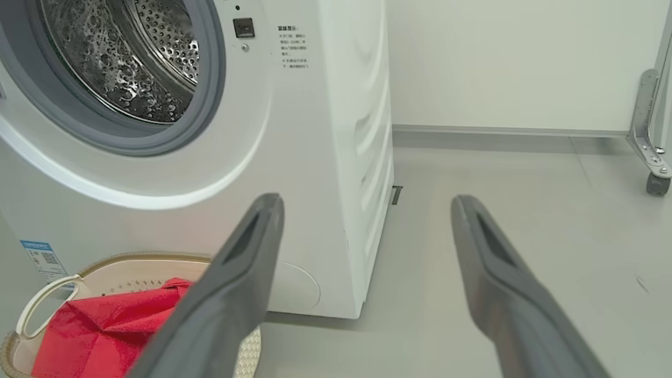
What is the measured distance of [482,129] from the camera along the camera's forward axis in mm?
1106

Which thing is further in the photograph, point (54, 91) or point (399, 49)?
point (399, 49)

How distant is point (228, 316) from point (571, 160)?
118.6 cm

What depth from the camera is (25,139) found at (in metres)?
0.646

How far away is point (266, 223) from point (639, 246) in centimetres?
88.9

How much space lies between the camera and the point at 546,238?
0.823m

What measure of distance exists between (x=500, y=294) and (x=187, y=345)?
59 millimetres

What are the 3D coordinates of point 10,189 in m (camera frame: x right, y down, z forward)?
(-0.511, 0.002, 0.684)

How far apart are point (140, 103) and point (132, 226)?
0.196m

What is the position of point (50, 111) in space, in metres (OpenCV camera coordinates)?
(-0.399, -0.108, 0.613)

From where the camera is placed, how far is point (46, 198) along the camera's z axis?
0.676m

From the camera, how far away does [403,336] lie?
0.659 m

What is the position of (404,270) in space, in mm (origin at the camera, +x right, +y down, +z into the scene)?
(127, 152, 793)

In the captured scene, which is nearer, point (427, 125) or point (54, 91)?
point (54, 91)

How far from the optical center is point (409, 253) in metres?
0.834

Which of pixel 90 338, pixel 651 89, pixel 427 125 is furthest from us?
pixel 427 125

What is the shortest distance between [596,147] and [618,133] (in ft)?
0.379

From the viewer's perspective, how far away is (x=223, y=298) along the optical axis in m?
0.082

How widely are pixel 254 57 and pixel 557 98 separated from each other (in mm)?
802

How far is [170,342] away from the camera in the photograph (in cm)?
7.3

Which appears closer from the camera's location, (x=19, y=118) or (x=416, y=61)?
(x=19, y=118)

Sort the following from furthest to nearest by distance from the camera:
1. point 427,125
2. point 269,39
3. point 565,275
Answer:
point 427,125 → point 565,275 → point 269,39

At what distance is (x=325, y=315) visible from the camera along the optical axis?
67.5cm
